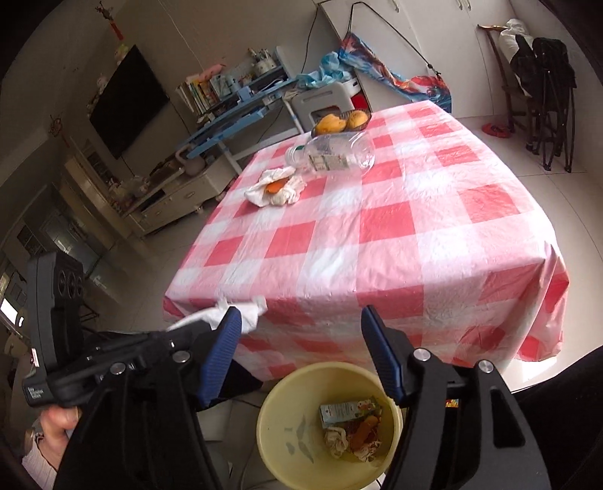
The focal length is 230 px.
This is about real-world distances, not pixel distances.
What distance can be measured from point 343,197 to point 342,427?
429mm

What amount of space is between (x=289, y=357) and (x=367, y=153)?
13.80 inches

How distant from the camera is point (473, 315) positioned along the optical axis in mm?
180

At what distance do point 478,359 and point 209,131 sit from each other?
57.89 inches

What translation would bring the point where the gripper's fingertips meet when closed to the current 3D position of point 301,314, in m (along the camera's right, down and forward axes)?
(-0.001, 0.023, 0.094)

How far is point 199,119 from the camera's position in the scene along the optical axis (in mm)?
1303

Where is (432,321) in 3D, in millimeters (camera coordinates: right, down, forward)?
(131, 68, 199)

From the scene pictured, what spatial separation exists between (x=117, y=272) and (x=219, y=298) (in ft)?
9.47

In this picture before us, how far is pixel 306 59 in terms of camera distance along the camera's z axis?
107.1cm

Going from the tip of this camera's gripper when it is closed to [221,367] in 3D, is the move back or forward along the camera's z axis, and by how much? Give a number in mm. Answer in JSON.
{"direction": "back", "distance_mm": 48}

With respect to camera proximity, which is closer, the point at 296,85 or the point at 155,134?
the point at 296,85

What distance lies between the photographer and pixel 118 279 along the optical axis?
200.4 cm

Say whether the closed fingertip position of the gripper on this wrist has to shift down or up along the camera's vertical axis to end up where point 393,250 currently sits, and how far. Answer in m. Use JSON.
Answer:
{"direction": "up", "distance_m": 0.040}

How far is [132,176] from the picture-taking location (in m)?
2.11

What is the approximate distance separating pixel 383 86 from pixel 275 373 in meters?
1.33

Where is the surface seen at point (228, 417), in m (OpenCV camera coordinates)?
(-0.222, 0.501, 0.552)

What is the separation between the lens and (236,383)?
16.76 inches

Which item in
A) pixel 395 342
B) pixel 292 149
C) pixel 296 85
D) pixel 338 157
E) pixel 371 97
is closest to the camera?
pixel 395 342

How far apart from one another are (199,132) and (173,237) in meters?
1.06

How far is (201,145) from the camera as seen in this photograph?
1.13 meters

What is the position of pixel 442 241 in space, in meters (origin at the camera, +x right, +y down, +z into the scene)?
(0.119, -0.010, 0.171)

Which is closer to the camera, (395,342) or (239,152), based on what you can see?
(395,342)

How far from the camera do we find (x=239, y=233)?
0.34m

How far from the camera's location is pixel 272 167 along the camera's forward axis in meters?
0.48

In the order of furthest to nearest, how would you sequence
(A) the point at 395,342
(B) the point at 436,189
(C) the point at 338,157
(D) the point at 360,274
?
(C) the point at 338,157
(B) the point at 436,189
(D) the point at 360,274
(A) the point at 395,342

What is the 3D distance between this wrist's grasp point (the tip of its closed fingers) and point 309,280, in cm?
8.3
